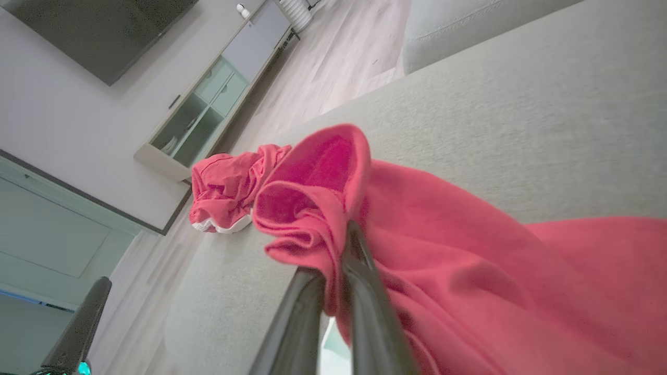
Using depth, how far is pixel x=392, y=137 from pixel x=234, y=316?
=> Somewhere around 29.5 centimeters.
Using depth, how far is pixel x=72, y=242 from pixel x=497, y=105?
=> Somewhere around 302.2 centimeters.
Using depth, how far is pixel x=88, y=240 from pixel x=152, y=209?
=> Somewhere around 80.7 centimeters.
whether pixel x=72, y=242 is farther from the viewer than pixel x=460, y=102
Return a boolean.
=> true
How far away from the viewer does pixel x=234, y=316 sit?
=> Somewhere near 32.5 centimeters.
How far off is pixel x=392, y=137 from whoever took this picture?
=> Close to 29.6 centimeters.
